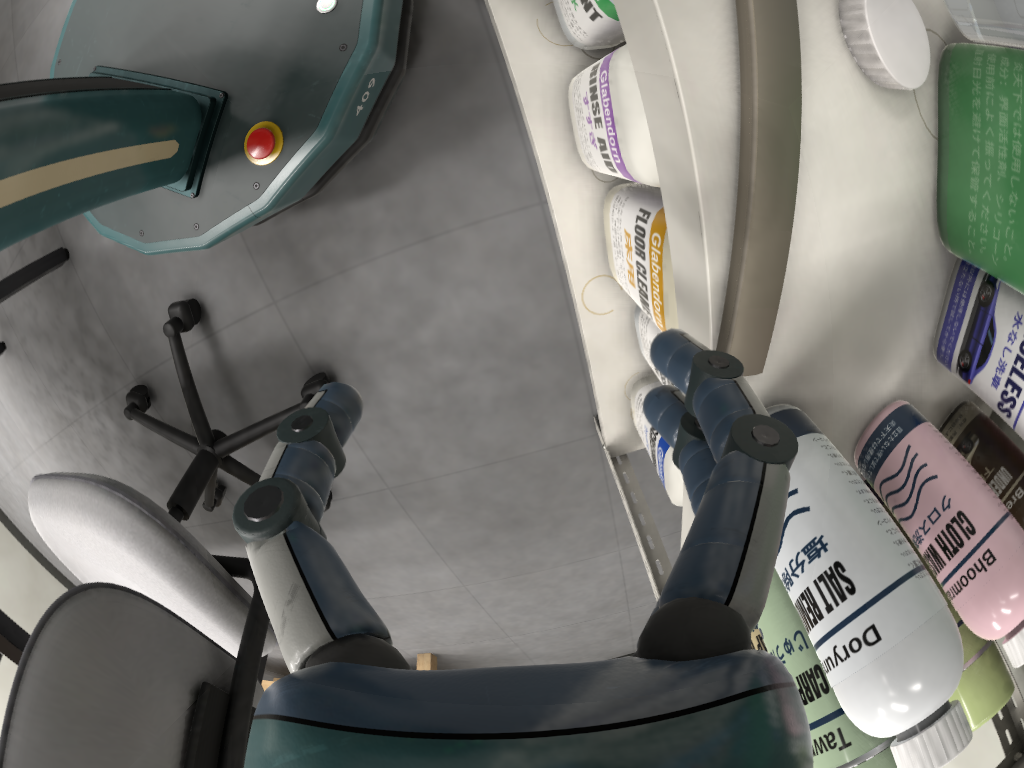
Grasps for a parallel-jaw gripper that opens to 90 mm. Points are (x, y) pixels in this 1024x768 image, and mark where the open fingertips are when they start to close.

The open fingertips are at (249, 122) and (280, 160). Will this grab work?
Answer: Yes

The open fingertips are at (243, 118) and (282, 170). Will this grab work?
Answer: Yes

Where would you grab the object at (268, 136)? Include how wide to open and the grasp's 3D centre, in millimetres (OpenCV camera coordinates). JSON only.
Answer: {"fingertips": [[261, 170], [263, 116]], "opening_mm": 58, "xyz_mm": [-253, -244, 311]}

